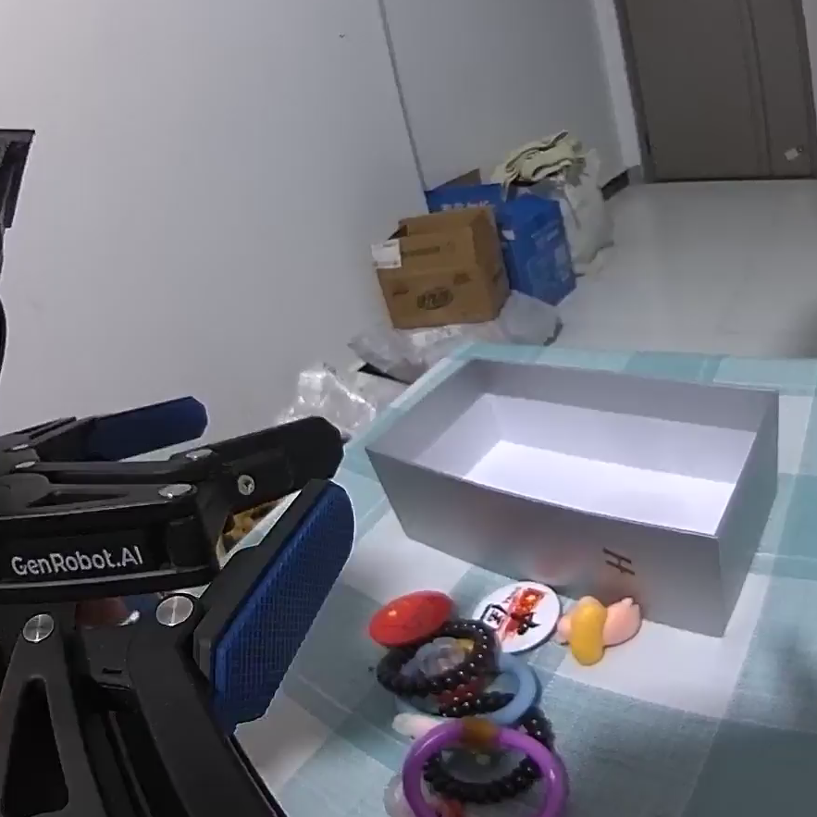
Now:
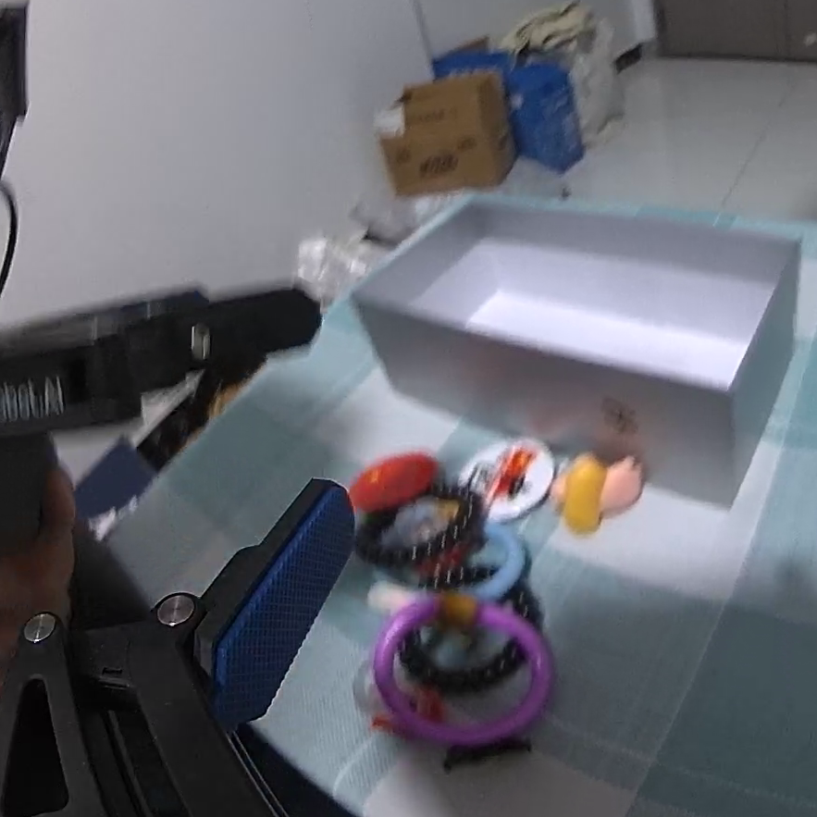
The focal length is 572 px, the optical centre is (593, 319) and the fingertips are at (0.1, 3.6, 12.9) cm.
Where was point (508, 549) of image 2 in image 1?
[520, 679]
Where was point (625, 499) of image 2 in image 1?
[625, 633]
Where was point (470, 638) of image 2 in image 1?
[490, 757]
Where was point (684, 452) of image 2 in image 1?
[678, 589]
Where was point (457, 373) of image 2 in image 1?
[465, 521]
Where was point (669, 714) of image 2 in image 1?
[674, 815]
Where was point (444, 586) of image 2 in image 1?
[463, 712]
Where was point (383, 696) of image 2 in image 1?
[411, 807]
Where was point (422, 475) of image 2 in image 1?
[438, 614]
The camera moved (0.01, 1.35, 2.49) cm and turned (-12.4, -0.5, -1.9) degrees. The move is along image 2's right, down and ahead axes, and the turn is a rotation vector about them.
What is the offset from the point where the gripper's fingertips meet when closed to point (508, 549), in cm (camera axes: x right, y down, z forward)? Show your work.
Same point in image 1: (520, 679)
Lens distortion: too large to triangulate
Estimated depth ≈ 18.9 cm
Right of the camera ≈ -3.0 cm
Down from the camera ≈ 8.1 cm
From the fingertips = (right, down, depth) − fingertips = (-3.0, 8.1, 18.9) − (0.1, 3.6, 12.9) = (-3.1, 4.5, 6.0) cm
Would closing now pinch that exact spot? no
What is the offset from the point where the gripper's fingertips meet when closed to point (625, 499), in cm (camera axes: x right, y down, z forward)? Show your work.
Same point in image 1: (625, 633)
Lens distortion: too large to triangulate
Estimated depth ≈ 20.4 cm
Right of the camera ≈ 1.2 cm
Down from the camera ≈ 6.7 cm
From the fingertips = (right, down, depth) − fingertips = (1.2, 6.7, 20.4) − (0.1, 3.6, 12.9) = (1.1, 3.1, 7.5) cm
Would closing now pinch that exact spot? no
